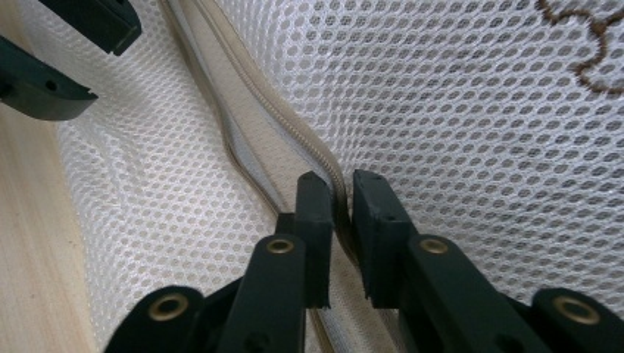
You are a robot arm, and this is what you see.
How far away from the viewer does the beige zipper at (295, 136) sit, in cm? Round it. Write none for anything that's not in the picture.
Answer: 12
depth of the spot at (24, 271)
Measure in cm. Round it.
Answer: 12
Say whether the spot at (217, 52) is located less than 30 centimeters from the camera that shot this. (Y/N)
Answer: Y
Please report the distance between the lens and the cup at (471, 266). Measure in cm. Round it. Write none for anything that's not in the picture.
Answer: none
